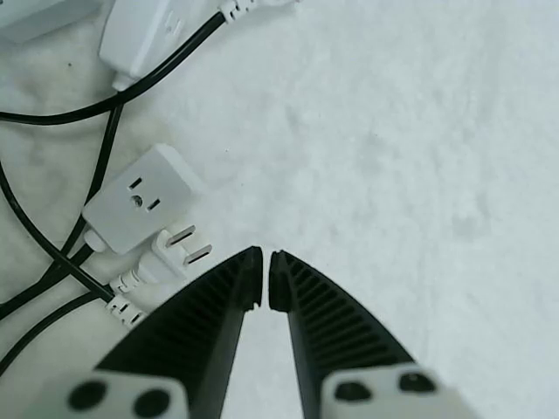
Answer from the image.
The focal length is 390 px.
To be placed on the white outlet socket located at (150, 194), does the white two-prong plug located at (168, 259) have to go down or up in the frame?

up

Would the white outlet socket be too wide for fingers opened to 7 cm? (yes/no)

no

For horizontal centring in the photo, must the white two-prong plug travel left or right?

right

